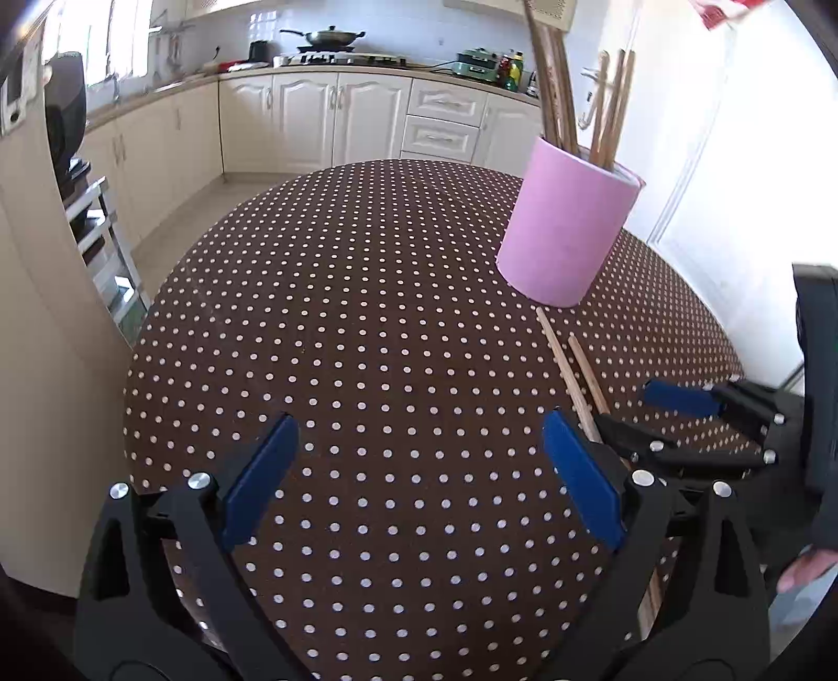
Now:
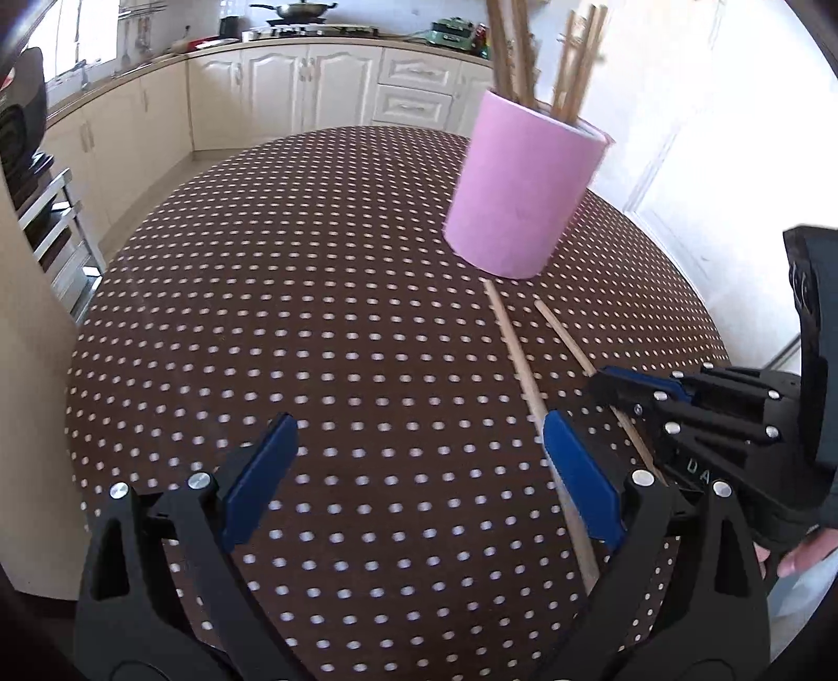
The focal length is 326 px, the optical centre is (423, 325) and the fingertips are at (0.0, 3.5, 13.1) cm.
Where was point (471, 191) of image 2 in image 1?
[521, 227]
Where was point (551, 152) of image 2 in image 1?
[592, 195]
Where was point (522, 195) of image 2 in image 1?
[568, 232]
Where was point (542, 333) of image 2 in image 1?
[586, 355]
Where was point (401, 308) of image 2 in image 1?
[457, 330]
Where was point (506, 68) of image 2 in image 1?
[552, 114]
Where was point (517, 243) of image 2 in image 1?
[563, 275]
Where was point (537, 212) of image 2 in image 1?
[580, 247]
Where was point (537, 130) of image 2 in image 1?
[580, 175]
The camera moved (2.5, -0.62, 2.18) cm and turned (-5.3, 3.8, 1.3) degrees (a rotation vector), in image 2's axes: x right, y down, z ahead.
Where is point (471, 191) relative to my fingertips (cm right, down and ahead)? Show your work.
In image 1: (521, 227)
Lens distortion: too large to triangulate
Depth: about 19.3 cm
Right of the camera: about 3.0 cm
Down from the camera: about -8.5 cm
From the fingertips = (right, down, depth) - fingertips = (3.0, -8.5, 19.3) - (0.0, 3.5, 13.1) = (3.0, -12.0, 6.2) cm
Between the fingers? no
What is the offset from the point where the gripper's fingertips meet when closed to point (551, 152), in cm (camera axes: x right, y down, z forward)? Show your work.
In image 1: (592, 195)
Lens distortion: too large to triangulate
Depth: about 14.8 cm
Right of the camera: about 6.9 cm
Down from the camera: about -9.3 cm
From the fingertips = (right, down, depth) - fingertips = (6.9, -9.3, 14.8) - (0.0, 3.5, 13.1) = (6.9, -12.8, 1.7) cm
Between the fingers? no
